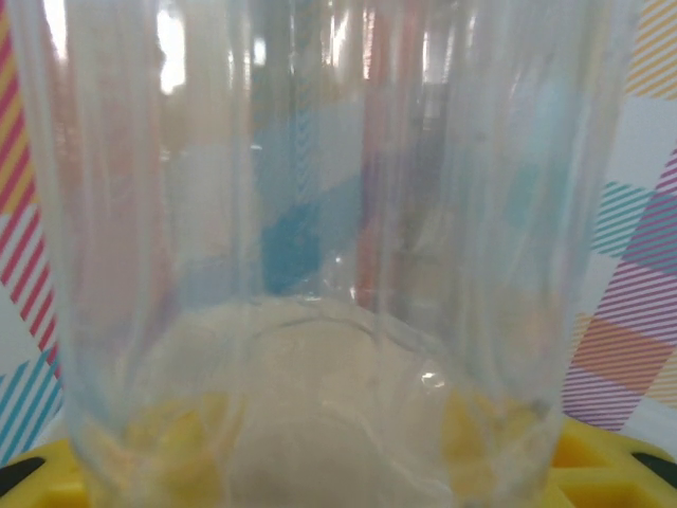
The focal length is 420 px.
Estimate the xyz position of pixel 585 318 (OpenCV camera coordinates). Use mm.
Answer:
(324, 80, 527)

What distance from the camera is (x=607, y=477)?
0.059 m

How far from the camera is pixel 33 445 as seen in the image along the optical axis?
256mm

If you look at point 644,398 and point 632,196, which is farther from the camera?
point 644,398

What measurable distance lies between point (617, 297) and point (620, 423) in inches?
7.80

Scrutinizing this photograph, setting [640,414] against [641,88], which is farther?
[640,414]

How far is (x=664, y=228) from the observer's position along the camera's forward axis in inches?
16.99

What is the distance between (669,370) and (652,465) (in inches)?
22.36

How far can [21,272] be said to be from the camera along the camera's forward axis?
8.59 inches

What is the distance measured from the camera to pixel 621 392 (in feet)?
1.772

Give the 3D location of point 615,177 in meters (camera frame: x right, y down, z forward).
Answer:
(0.302, -0.083, 0.439)

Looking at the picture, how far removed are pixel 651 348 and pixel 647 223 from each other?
16.2cm

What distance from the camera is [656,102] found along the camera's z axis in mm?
391

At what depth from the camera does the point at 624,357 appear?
0.518 metres

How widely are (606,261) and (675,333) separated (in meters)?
0.110

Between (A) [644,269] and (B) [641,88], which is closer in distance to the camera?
(B) [641,88]

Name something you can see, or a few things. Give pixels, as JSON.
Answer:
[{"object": "clear plastic bottle", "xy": [318, 243]}]

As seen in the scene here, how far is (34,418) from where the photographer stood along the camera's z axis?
0.252 m
